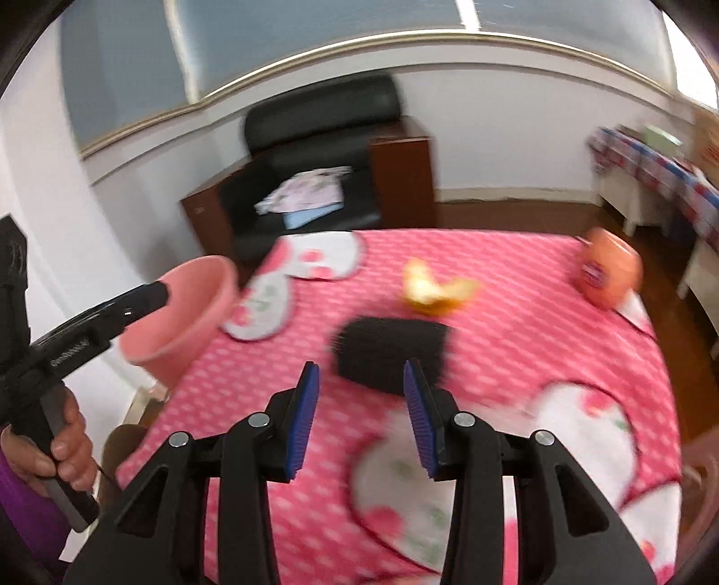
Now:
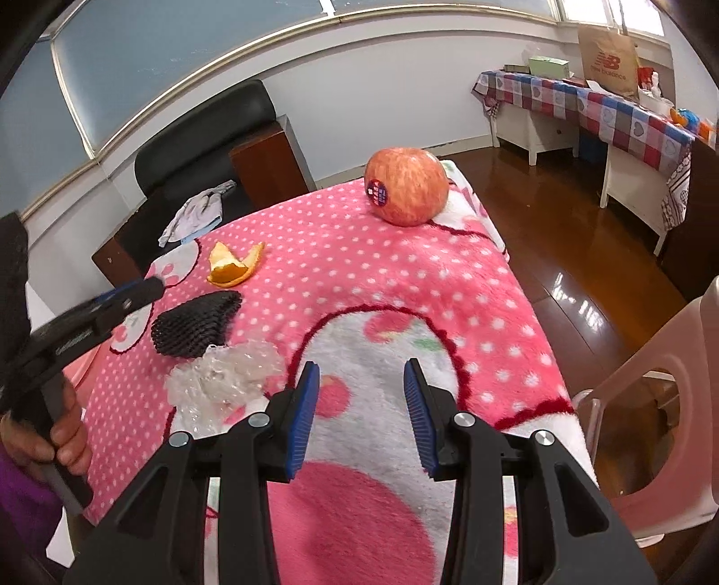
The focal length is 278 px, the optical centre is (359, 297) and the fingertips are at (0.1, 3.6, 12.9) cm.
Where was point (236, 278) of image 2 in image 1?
[443, 308]
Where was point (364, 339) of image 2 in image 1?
[580, 411]
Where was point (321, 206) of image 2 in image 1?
[519, 254]
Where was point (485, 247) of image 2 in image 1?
[653, 349]
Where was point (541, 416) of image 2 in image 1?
[665, 485]
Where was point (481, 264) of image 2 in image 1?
[652, 364]
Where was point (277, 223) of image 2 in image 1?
[471, 255]
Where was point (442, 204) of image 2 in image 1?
[625, 297]
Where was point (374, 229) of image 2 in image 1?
[577, 302]
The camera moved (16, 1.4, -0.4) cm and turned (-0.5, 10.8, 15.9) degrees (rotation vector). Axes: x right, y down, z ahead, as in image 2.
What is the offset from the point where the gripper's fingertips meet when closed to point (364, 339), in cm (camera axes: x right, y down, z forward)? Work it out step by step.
Match in image 1: (580, 411)
Lens distortion: too large to triangulate
Depth by eye ≈ 19.0 cm
Right of the camera = (x - centre x) × depth / focal length = (364 - 359) × 19.0 / 278 = 0.3 cm
Down from the camera = (y - centre y) × depth / focal length = (339 - 297) × 19.0 / 278 = 2.9 cm
Offset = (right, down, depth) - fingertips = (0.3, 2.9, 19.0) - (0.1, 3.6, 12.9) = (0.2, -0.7, 6.1) cm
Between the fingers? no
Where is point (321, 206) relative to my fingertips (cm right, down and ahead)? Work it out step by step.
Match in image 1: (519, 254)
Lens distortion: too large to triangulate
Depth by eye ≈ 32.7 cm
Right of the camera ≈ -4.6 cm
Down from the camera ≈ -11.1 cm
Offset = (right, down, depth) - fingertips = (-4.6, -11.1, 32.7) - (0.1, 3.6, 12.9) = (-4.7, -14.7, 19.8) cm
Between the fingers? no
